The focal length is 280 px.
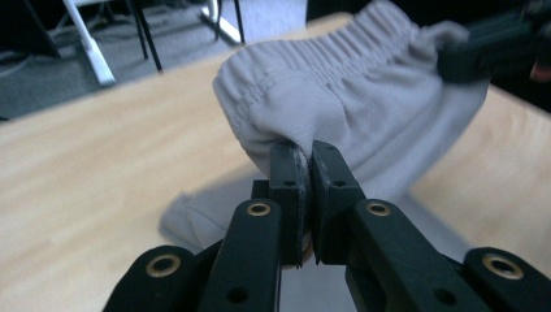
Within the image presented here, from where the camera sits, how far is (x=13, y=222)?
0.26 metres

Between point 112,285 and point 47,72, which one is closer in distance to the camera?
point 112,285

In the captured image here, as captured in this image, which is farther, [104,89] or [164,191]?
[104,89]

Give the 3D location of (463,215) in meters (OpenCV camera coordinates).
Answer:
(0.185, 0.058, 0.277)

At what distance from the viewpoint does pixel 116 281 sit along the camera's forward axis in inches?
8.97

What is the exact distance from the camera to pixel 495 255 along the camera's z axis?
2.30 inches

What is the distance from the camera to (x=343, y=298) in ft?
0.73

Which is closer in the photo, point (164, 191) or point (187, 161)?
point (164, 191)

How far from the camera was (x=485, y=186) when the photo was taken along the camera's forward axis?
30.0cm

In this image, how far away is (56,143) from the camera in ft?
1.06

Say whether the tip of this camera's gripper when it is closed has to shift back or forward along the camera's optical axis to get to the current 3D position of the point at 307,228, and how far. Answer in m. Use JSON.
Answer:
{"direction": "back", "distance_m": 0.023}

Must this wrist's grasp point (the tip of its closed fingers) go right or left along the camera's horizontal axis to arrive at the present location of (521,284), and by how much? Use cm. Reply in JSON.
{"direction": "right", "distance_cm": 3.7}

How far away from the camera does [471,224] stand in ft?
0.89

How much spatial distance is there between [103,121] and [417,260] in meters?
0.39

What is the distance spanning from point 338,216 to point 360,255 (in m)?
0.01

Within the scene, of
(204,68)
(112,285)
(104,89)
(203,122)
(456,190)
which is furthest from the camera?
(104,89)

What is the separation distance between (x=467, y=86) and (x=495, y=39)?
31mm

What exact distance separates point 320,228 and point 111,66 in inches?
72.26

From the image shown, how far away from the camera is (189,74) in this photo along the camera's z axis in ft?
1.38

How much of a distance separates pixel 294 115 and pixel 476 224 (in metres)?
0.26

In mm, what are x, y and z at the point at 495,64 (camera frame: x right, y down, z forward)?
(110, -46, 140)

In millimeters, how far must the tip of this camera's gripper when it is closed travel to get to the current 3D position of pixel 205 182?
199

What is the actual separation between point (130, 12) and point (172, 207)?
2.12 m

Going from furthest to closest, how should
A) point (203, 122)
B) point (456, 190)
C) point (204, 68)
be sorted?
point (204, 68), point (203, 122), point (456, 190)

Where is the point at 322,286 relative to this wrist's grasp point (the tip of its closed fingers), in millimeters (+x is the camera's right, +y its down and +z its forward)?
(29, 99, 115)

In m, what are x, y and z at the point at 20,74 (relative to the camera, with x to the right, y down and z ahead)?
(-1.397, -0.446, 1.532)

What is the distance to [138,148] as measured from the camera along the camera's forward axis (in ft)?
1.06
